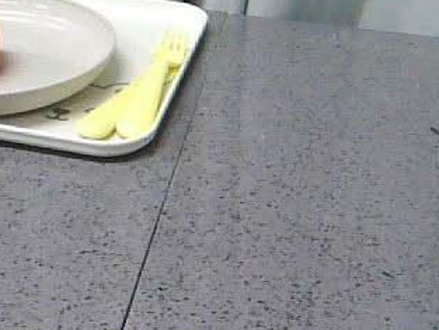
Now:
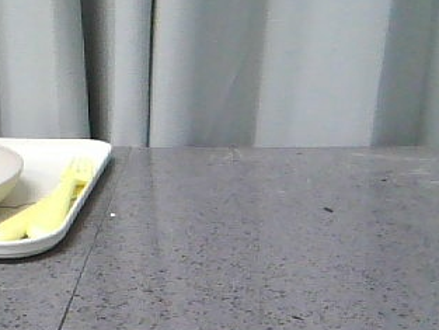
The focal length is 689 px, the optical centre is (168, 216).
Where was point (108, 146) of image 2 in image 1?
[204, 15]
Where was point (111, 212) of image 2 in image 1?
[202, 105]
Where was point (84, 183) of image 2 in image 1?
[177, 65]
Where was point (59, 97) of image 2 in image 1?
out of view
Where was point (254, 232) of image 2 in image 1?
[352, 152]
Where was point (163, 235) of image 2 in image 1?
[255, 144]
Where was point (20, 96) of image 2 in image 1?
out of view
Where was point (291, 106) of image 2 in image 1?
out of view
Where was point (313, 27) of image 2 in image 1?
out of view
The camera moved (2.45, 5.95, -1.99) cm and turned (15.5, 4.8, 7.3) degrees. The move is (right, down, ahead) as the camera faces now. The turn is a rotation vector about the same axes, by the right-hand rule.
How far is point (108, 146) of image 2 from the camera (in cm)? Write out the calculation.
Same point in image 1: (204, 15)
Lens distortion: small
Without the rotation = (204, 15) rotated by (-15.5, -4.8, -7.3) degrees = (133, 207)
Disparity in y = 207 - 146 = 61 px
Pixels from centre = 207 - 216 = -9 px
Depth = (focal length * move down - pixels from centre * move ahead) / disparity = (689 * 5.95 - (-9) * (-1.99)) / 61 = (4099.55 - 17.91) / 61 = 4081.64 / 61 = 66.9 cm
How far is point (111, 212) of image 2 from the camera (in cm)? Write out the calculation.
Same point in image 1: (202, 105)
Lens distortion: small
Without the rotation = (202, 105) rotated by (-15.5, -4.8, -7.3) degrees = (142, 293)
Disparity in y = 293 - 212 = 81 px
Pixels from centre = 293 - 216 = 77 px
Depth = (focal length * move down - pixels from centre * move ahead) / disparity = (689 * 5.95 - 77 * (-1.99)) / 81 = (4099.55 - (-153.23)) / 81 = 4252.78 / 81 = 52.5 cm
